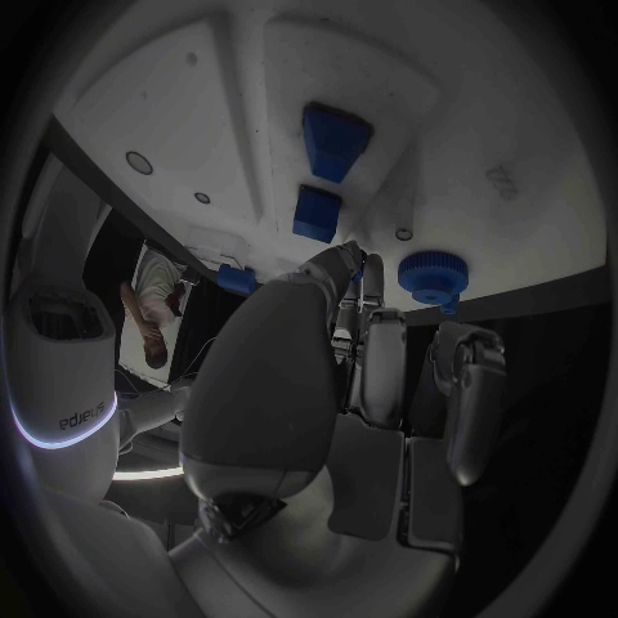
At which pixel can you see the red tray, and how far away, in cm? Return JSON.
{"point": null, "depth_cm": null}
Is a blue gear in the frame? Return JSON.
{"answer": true}
